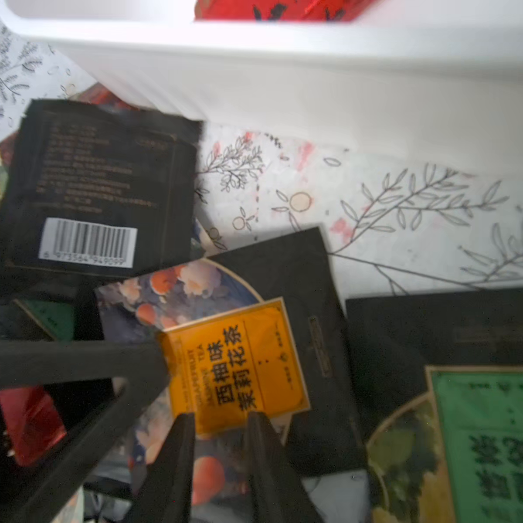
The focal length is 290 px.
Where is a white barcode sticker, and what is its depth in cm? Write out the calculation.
Position in the image: (77, 242)
Opposite edges: (41, 237), (134, 249)
Size in pixels = √((134 − 41)² + (249 − 237)²) = 94 px
Physical size ≈ 4.0 cm
Distance = focal length × physical size / size in pixels = 290 × 4.0 / 94 = 12.3 cm
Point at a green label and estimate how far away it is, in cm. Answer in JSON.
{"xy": [521, 429], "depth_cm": 8.1}
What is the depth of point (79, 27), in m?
0.093
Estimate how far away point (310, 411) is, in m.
0.099
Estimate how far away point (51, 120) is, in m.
0.136
